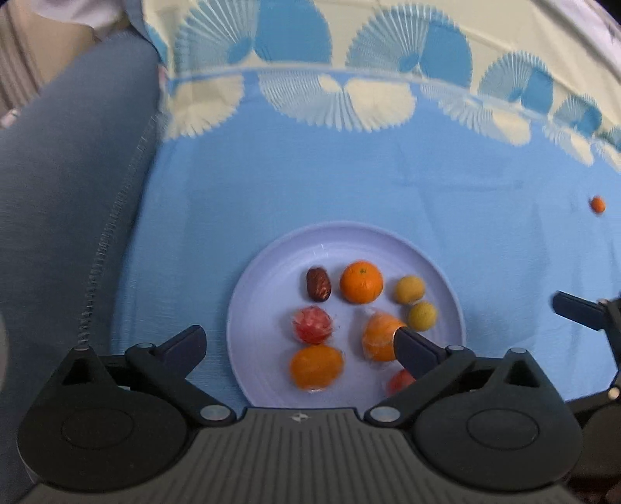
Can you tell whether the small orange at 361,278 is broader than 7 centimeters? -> No
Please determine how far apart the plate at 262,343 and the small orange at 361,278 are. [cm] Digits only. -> 9.6
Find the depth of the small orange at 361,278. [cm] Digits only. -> 23.6
